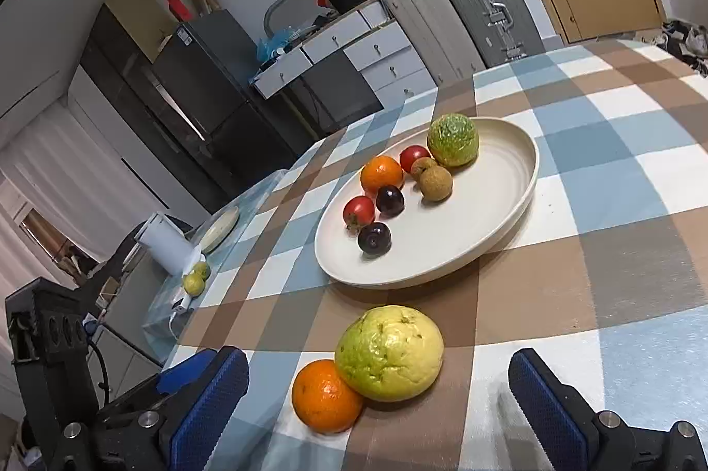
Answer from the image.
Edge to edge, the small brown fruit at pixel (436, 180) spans 26 mm.
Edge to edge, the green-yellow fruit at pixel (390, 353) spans 48 mm.
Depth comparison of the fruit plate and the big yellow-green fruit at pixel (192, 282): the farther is the big yellow-green fruit.
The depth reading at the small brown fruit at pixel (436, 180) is 239 mm.
